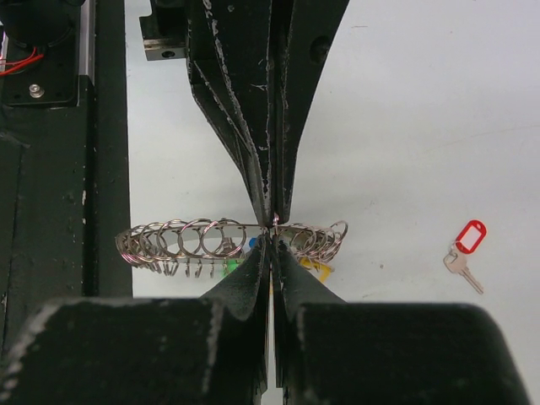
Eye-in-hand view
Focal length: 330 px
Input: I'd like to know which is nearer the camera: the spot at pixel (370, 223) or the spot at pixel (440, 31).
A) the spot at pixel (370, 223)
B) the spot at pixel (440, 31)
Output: A)
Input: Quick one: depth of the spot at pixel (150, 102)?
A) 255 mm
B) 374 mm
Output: B)
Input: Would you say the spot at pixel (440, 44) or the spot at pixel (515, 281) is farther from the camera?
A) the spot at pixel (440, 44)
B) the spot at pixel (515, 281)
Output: A)
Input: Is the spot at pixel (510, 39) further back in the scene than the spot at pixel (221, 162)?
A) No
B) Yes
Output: B)
